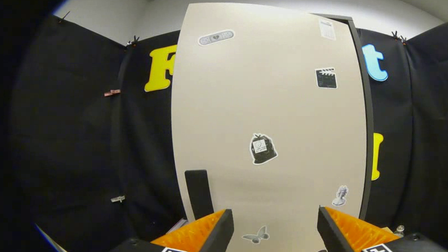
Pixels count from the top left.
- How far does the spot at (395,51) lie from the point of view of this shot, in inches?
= 27.7
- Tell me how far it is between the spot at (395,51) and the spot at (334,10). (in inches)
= 21.2
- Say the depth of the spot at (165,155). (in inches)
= 38.0
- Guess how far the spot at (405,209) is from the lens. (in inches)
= 22.8
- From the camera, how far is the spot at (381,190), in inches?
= 27.4
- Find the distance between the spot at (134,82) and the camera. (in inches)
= 40.4
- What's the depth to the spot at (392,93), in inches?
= 28.0
